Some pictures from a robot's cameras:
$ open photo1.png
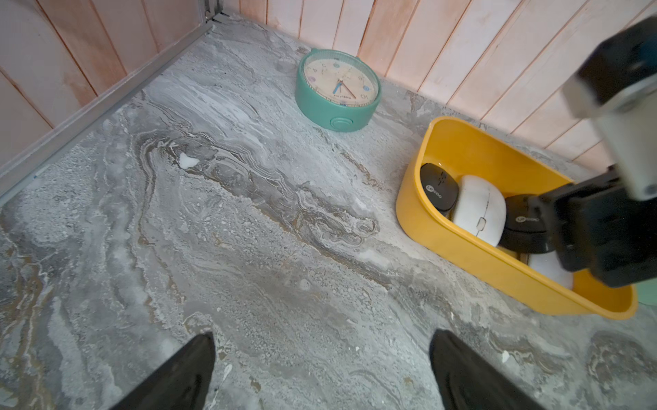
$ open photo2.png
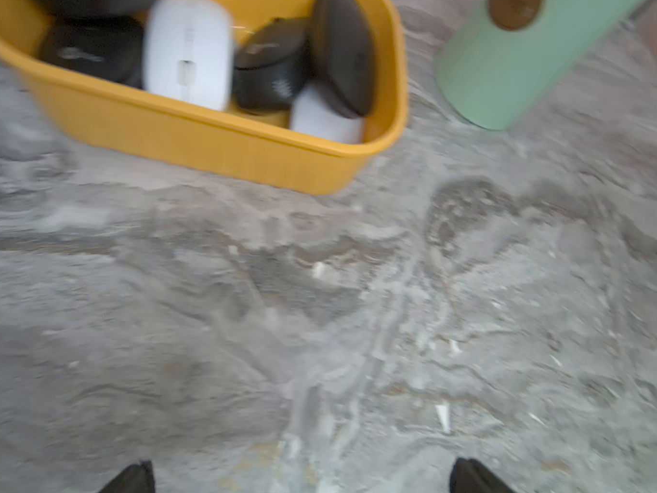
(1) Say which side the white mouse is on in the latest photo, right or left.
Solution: left
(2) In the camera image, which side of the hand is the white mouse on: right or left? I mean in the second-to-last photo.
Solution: right
